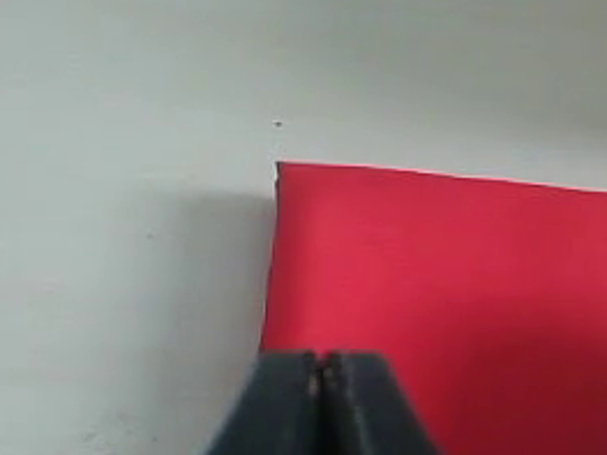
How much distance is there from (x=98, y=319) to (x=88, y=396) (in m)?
0.035

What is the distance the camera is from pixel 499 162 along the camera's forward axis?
1.586ft

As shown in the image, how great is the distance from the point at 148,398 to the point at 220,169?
0.415 ft

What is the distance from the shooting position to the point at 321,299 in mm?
383

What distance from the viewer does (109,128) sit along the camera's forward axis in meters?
0.483

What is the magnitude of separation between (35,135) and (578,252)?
0.226 meters

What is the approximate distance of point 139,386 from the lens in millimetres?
369

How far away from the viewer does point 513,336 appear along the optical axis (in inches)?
14.89

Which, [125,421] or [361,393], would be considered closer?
[361,393]

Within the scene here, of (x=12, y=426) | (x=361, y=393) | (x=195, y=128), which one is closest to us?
(x=361, y=393)

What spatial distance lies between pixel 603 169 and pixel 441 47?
0.389 feet

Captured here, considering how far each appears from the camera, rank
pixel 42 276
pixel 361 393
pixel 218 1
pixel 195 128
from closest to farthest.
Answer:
1. pixel 361 393
2. pixel 42 276
3. pixel 195 128
4. pixel 218 1

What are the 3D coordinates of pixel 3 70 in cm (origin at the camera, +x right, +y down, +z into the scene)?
(-13.6, -7.1, 51.4)

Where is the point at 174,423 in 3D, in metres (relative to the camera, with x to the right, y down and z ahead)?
(-0.040, 0.060, 0.357)

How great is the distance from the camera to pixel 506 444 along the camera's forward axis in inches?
13.49

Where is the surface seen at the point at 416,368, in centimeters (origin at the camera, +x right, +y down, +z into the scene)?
(3.6, 4.4, 36.3)

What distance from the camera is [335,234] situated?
16.09 inches

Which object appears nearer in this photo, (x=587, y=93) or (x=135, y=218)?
(x=135, y=218)

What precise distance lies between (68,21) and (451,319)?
0.273 meters

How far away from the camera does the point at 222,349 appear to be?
38.3 cm

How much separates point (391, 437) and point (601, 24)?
536 millimetres

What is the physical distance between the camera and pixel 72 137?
18.74 inches
